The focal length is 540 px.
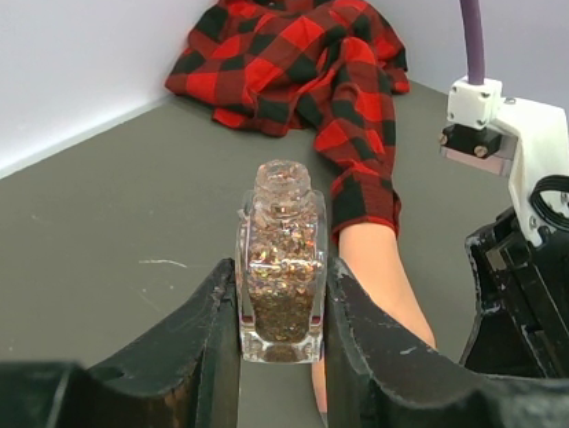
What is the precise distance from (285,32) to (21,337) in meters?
0.42

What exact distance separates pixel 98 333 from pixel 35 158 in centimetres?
24.9

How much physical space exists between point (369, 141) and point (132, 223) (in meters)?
0.24

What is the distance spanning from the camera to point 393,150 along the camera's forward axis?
1.872 feet

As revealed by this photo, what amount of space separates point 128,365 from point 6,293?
15.37 inches

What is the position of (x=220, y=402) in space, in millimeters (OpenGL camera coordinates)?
(-11, -33, -94)

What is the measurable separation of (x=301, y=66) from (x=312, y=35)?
0.04 metres

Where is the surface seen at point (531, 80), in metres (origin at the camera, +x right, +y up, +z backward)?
(0.292, 0.158, -0.632)

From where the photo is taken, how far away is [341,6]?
658 mm

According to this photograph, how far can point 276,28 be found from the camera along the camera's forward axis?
619 millimetres

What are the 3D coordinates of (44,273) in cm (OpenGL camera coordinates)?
(-19.5, -4.8, -43.3)

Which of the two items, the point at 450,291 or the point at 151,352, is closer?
the point at 151,352

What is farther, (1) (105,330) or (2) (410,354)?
(1) (105,330)

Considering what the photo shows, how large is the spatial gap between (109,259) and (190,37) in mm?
332

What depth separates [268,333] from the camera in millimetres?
122

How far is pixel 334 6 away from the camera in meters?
0.66

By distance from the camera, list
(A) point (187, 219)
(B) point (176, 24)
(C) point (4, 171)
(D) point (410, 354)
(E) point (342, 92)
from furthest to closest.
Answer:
(B) point (176, 24) > (E) point (342, 92) > (C) point (4, 171) > (A) point (187, 219) > (D) point (410, 354)

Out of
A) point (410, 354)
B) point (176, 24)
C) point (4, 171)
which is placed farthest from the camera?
point (176, 24)

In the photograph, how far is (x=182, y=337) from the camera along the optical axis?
9.2 cm

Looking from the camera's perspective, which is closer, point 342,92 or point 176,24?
point 342,92

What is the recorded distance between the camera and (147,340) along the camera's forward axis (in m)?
0.09

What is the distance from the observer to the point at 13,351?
1.242 feet

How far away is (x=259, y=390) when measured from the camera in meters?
0.37
